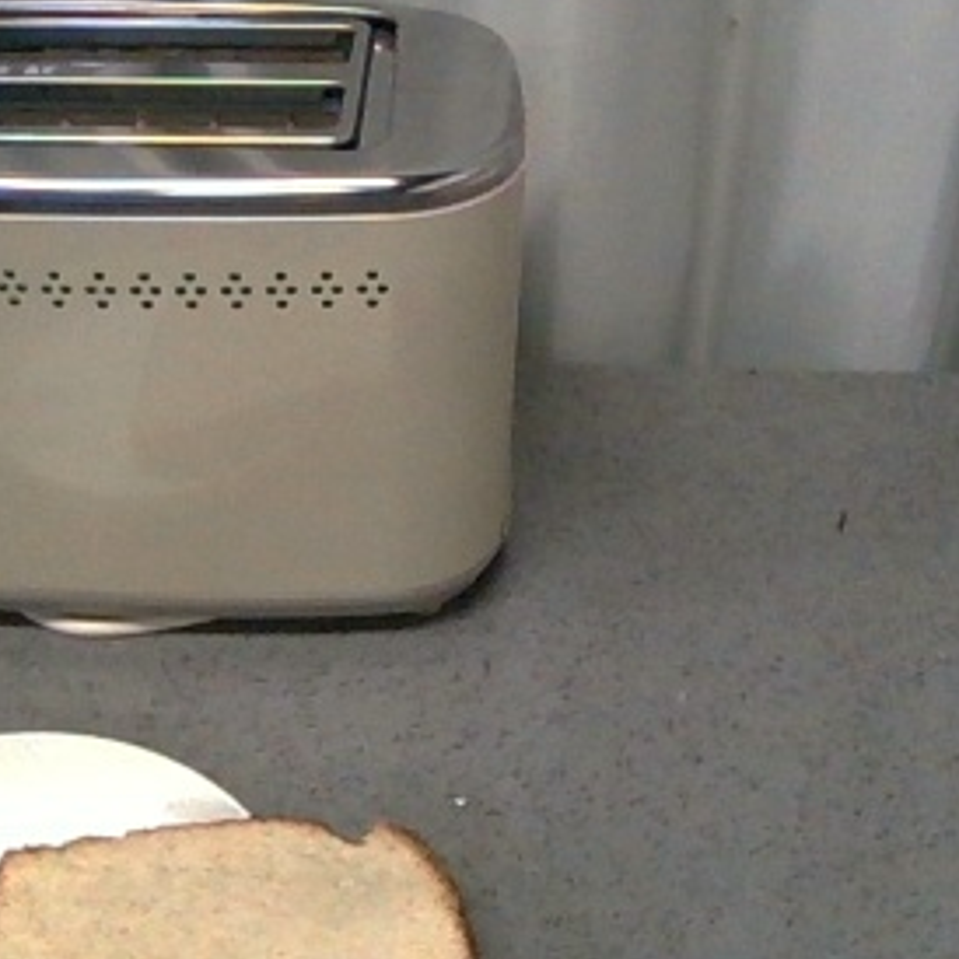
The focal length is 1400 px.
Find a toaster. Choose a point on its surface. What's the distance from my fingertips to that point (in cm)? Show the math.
Where the fingertips would meet: at (489, 620), depth ≈ 10.0 cm
Toaster: at (141, 288), depth ≈ 41.2 cm
Ahead = object depth - fingertip depth = 41.2 - 10.0 = 31.2 cm
Right of the fingertips ≈ -7.8 cm
Down from the fingertips ≈ -2.8 cm
Distance = √(ahead² + right² + down²) = √(31.2² + (-7.8)² + (-2.8)²) = 32.3 cm
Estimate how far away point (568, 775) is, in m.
0.44
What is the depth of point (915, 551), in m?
0.53
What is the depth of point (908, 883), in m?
0.41
